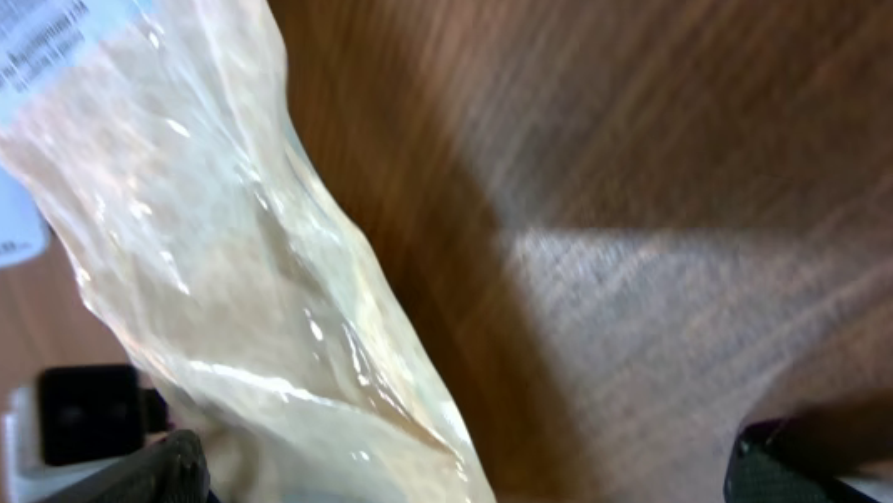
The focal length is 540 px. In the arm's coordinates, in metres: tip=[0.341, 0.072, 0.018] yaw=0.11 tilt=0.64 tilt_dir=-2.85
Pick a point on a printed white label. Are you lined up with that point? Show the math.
Printed white label: pixel (44, 7)
Going straight down, the gripper lands at: (548, 367)
Offset right in the picture: about -0.124 m
Offset up in the picture: about 0.065 m
Picture right, in the arm's axes = (cos(yaw), sin(yaw)) = (cos(0.11), sin(0.11)) = (0.994, 0.110)
Picture up, in the arm's axes = (-sin(yaw), cos(yaw)) = (-0.110, 0.994)
Move = offset right * picture right + offset up * picture up = -0.124 * (0.994, 0.110) + 0.065 * (-0.110, 0.994) = (-0.130, 0.051) m
Target = tip + move = (0.341, 0.072) + (-0.130, 0.051) = (0.211, 0.123) m
Distance to move = sqrt((-0.130)^2 + 0.051^2) = 0.140 m
Lined up (within 0.02 m)? 0.140 >= 0.02, so no
